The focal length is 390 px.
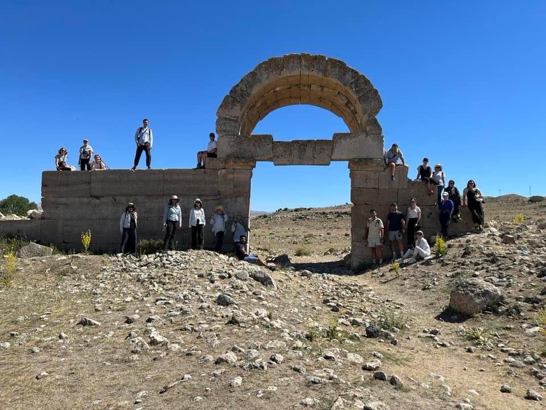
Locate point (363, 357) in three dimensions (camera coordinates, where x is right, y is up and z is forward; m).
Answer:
(0.95, -1.61, 4.15)

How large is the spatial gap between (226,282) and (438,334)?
3449 mm

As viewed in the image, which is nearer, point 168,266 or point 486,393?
point 486,393

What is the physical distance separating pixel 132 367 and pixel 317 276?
5.70 m

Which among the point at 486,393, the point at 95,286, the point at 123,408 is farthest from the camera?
the point at 95,286

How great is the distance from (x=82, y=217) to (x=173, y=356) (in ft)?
25.7

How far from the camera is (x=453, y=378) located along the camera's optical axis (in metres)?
3.99

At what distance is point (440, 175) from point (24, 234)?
11.2m

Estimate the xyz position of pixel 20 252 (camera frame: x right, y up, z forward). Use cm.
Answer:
(-593, -111, 921)

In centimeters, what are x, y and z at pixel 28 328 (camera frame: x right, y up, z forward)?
(-303, -153, 487)

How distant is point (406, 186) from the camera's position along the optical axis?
34.6 feet

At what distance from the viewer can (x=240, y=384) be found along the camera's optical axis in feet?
11.1

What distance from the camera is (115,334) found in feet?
15.4

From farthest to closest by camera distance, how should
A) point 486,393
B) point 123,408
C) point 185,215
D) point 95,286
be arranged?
point 185,215, point 95,286, point 486,393, point 123,408

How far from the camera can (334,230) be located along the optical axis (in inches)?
945

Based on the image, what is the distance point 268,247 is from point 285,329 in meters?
10.8

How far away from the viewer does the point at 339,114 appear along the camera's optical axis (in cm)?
1254

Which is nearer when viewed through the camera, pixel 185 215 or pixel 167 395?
pixel 167 395

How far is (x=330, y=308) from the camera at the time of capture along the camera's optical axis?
6.55 m

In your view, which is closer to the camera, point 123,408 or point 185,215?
point 123,408

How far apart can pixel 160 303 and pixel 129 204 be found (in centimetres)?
430

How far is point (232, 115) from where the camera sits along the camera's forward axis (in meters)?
10.7

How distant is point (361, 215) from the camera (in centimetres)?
1061
